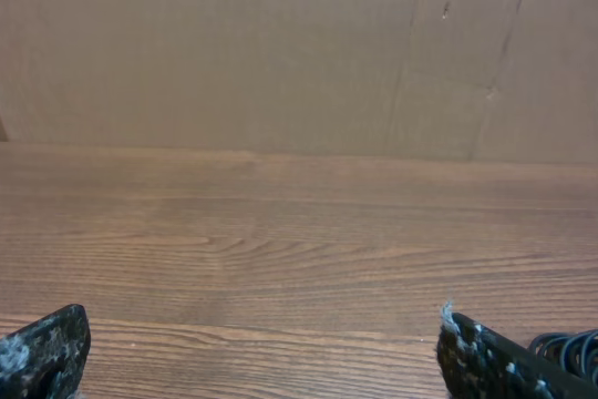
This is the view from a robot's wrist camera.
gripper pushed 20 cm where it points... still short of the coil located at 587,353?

no

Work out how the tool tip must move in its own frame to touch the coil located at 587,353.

Using the gripper's own axes, the move from the fingertips to the coil located at 587,353 is 242 mm to the right, 151 mm down and 122 mm forward.

